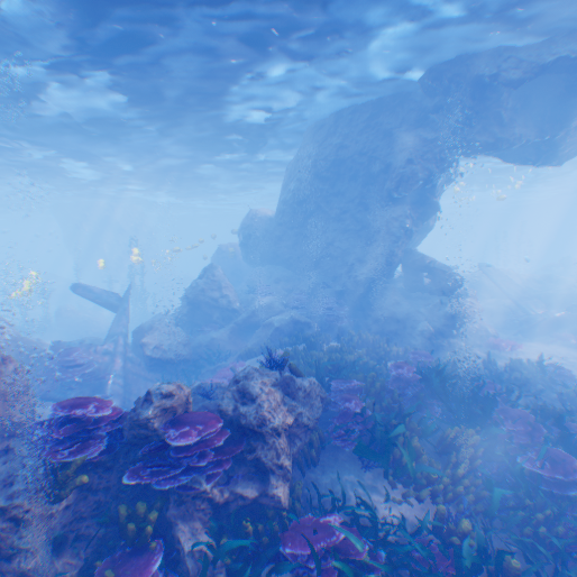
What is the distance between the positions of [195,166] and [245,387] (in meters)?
25.9

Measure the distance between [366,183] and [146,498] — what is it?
16508 mm

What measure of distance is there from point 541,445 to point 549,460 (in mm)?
311

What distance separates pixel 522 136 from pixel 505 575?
15.9m

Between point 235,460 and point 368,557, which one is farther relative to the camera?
point 235,460

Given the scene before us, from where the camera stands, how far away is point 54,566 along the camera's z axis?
537cm

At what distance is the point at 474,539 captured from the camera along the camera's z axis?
6086mm

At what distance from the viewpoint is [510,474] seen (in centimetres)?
784

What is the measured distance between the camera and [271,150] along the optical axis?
2512cm

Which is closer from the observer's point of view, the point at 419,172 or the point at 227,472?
the point at 227,472

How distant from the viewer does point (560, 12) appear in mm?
10605

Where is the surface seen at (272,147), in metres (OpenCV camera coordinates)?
(-1.07, -9.66, 24.29)

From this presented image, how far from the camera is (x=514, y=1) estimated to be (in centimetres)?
1006

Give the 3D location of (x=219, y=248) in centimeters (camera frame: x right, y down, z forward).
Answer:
(-538, -319, 2840)

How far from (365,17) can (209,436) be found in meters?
12.2

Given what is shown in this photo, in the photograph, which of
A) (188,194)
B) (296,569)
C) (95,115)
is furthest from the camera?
(188,194)

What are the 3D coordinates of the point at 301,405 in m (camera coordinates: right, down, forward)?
(0.27, 2.31, 7.18)

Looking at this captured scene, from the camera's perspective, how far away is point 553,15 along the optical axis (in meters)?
10.7

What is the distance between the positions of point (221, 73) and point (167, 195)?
31.6 metres

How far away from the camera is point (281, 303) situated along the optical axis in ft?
64.3

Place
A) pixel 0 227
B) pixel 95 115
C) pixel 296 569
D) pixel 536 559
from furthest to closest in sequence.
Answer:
pixel 0 227, pixel 95 115, pixel 536 559, pixel 296 569

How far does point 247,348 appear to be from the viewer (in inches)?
617

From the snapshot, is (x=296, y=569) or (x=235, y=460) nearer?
(x=296, y=569)
